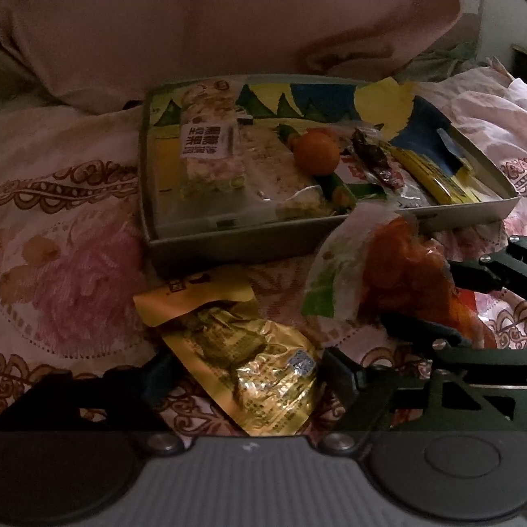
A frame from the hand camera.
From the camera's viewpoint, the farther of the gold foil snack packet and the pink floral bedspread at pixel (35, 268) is the pink floral bedspread.
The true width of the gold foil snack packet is 0.046m.
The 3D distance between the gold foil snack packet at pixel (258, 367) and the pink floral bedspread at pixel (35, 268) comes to 0.160m.
